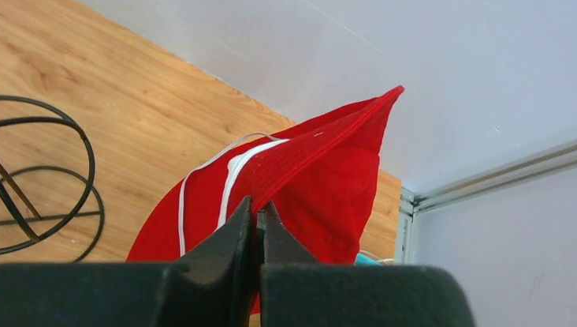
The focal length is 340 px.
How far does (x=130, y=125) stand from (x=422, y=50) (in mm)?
446

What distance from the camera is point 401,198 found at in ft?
2.50

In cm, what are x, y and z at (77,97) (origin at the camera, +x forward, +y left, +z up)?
(49.4, 31.9, 10.0)

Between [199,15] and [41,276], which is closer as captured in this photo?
[41,276]

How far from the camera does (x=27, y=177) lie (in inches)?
16.87

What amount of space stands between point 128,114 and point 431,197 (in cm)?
63.6

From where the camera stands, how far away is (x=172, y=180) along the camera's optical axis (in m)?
0.52

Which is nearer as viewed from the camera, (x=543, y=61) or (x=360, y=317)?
(x=360, y=317)

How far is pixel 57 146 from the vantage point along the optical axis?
1.503ft

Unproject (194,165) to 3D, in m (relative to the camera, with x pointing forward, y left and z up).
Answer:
(0.545, 0.153, -0.003)

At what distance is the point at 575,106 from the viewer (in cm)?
49.2

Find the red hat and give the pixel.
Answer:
(336, 174)

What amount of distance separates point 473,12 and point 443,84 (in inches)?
4.66

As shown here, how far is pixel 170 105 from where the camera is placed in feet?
1.84

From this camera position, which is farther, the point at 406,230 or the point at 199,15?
the point at 406,230

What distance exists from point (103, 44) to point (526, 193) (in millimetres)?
757

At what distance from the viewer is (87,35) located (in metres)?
0.53

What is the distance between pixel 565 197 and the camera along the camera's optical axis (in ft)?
1.77
